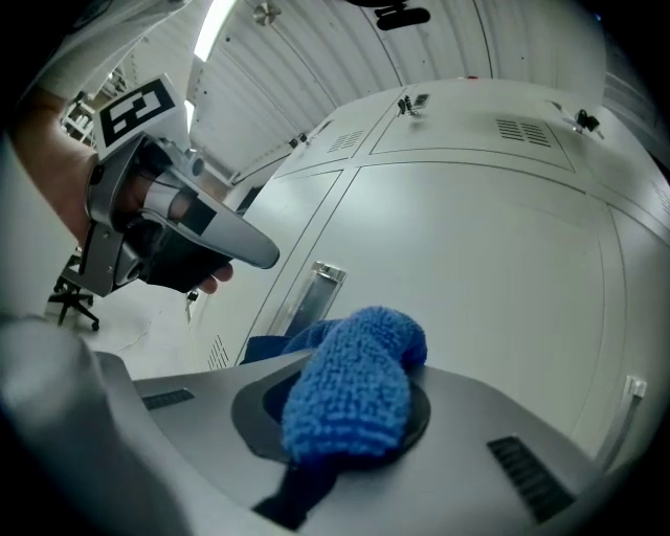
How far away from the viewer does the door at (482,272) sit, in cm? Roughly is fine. approximately 8 centimeters
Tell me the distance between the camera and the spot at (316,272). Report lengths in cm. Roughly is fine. approximately 16 centimeters
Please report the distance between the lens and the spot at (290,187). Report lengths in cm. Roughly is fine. approximately 28 centimeters
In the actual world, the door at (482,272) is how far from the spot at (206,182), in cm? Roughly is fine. approximately 484 centimeters
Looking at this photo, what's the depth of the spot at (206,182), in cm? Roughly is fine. approximately 297 centimeters
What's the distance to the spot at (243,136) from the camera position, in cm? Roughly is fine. approximately 217 centimeters
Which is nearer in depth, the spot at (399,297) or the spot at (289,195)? the spot at (399,297)
